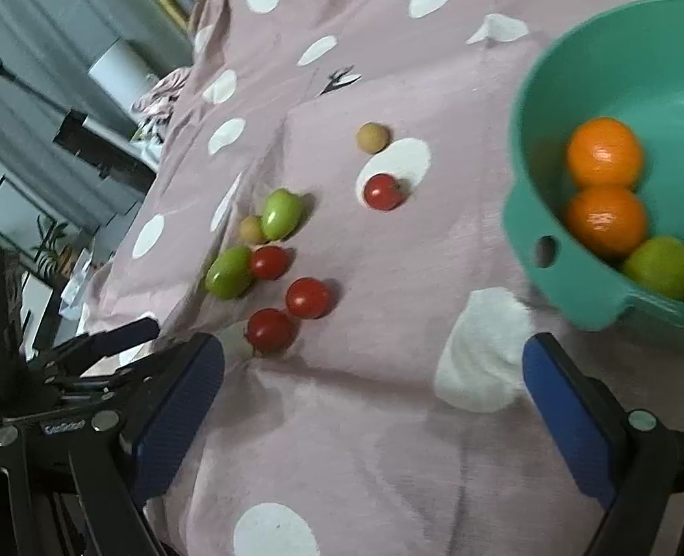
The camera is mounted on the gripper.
> For the log: distance between pixel (623, 472) and pixel (245, 317)?
[A] 43.4 cm
[B] 29.7 cm
[C] 20.3 cm
B
> For the log: distance between pixel (342, 316) and pixel (165, 179)?
[A] 26.6 cm
[B] 46.7 cm
B
> For the log: distance between pixel (156, 336) and pixel (378, 290)?
[A] 29.7 cm
[B] 49.0 cm
[C] 10.9 cm
[D] 18.0 cm
D
> Tell which is farther away: pixel (245, 317) or pixel (623, 472).
[A] pixel (245, 317)
[B] pixel (623, 472)
A
> In this photo, does pixel (165, 179) lie less than 100 cm from the point the shot was taken from?
[A] Yes
[B] No
A
> If I'm looking through this camera, how far away is pixel (342, 316)?
[A] 26.4 cm
[B] 7.6 cm
[C] 14.1 cm
A
> How much distance separates the camera from pixel (378, 290)?
[A] 25.6 cm
[B] 36.1 cm
A
> If I'm looking through this camera, how far away is pixel (84, 212)?
[A] 92.3 cm
[B] 138.9 cm
[C] 209.0 cm
C
